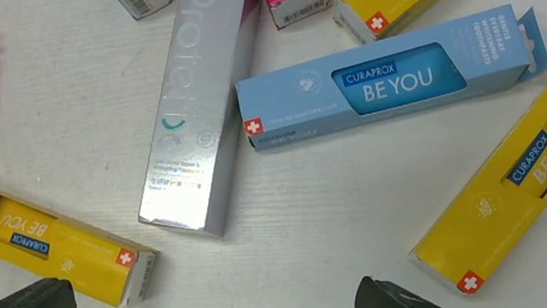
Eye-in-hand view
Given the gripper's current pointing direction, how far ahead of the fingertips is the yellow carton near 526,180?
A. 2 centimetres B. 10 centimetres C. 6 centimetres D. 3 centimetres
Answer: B
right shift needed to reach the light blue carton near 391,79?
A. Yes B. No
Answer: A
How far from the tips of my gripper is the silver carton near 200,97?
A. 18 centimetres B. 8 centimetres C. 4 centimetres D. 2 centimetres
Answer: A
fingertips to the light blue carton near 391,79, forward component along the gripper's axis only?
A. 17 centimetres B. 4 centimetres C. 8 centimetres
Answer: A
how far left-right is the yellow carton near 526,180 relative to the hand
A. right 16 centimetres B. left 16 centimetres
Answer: A
